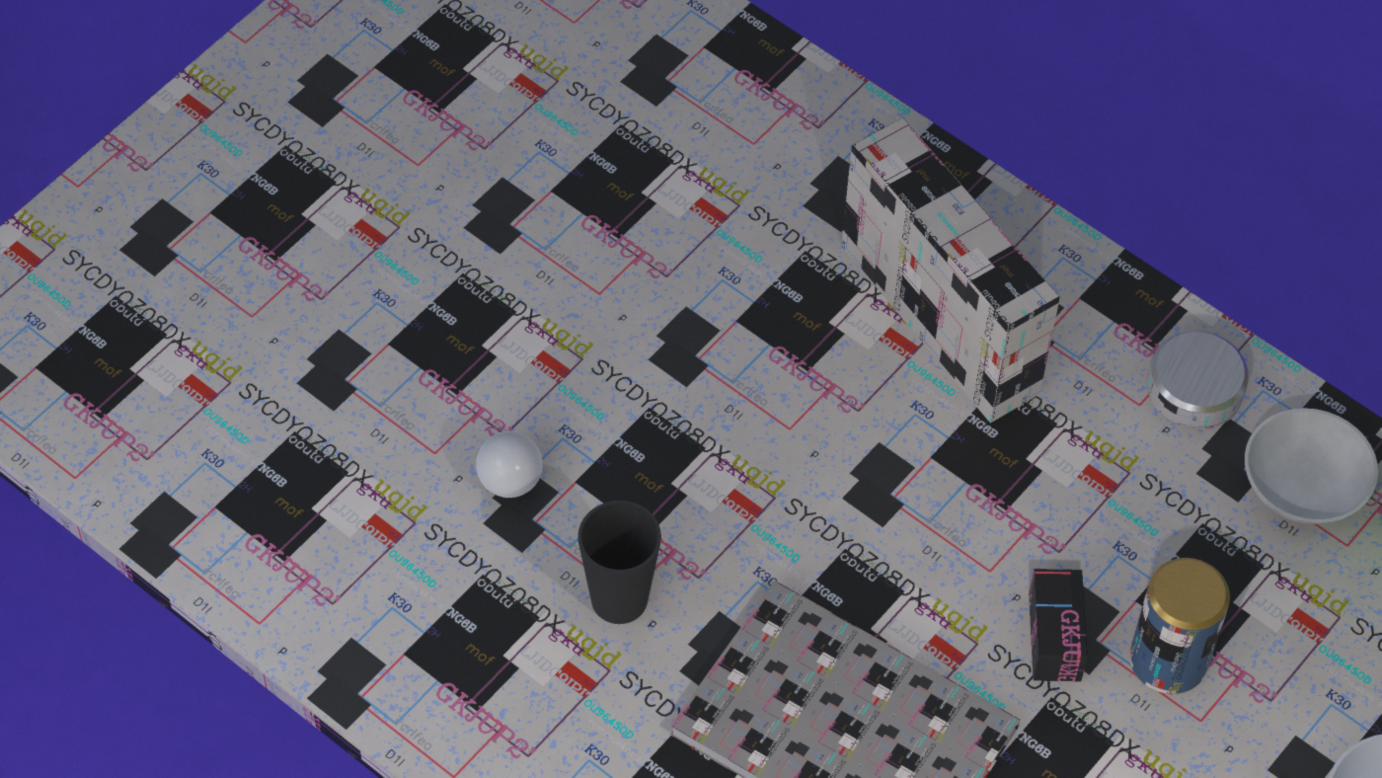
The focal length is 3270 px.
the camera and the can @ 1179,625 less than 3.5 ft apart? Return a boolean.
Answer:
false
Please report the distance between the lens and the surface at 63,469. [feet]
Answer:
9.2
How far away does the bowl @ 1311,466 sit from the point where this was shot in feet?
Answer:
9.3
how far away is the bowl @ 1311,466 from the cup @ 619,558
[feet]
Answer:
2.0
which is deeper the surface at 0,128 or the cup @ 619,558
Answer:
surface at 0,128
What's the depth of the surface at 1134,406 in this frame in feet?
Answer:
9.4
Report the depth value at the ball @ 508,464. [feet]
Answer:
9.1
